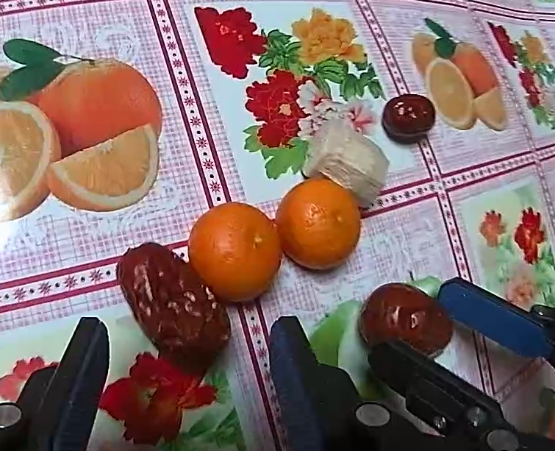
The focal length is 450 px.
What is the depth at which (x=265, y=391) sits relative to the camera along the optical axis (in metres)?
0.17

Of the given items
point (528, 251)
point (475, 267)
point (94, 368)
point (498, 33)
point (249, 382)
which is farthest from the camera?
point (498, 33)

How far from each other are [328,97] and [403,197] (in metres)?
0.06

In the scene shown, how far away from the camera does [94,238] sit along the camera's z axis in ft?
0.50

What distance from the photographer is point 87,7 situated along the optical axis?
171 mm

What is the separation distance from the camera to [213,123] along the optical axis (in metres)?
0.18

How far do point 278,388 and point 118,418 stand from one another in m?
0.07

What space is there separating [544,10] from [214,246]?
17.00 inches

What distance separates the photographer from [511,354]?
0.24 metres

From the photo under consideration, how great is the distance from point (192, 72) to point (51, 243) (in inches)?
3.70

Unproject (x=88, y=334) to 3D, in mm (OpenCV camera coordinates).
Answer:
(-47, 28, 104)

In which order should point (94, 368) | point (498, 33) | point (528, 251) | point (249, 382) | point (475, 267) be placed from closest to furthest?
1. point (94, 368)
2. point (249, 382)
3. point (475, 267)
4. point (528, 251)
5. point (498, 33)

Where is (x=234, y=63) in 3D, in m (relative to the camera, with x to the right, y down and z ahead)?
(-0.018, -0.073, 0.195)

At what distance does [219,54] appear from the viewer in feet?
0.63

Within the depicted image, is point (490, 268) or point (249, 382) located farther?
point (490, 268)

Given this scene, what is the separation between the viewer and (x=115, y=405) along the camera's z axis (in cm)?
14.3

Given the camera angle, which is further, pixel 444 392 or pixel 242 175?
pixel 242 175

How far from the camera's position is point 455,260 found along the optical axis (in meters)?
0.23

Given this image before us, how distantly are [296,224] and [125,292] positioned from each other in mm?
66

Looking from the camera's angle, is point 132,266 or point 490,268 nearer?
point 132,266

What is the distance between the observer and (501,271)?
0.805 ft

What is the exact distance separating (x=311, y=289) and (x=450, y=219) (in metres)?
0.10

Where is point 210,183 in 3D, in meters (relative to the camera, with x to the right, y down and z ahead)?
(-0.026, -0.017, 0.177)
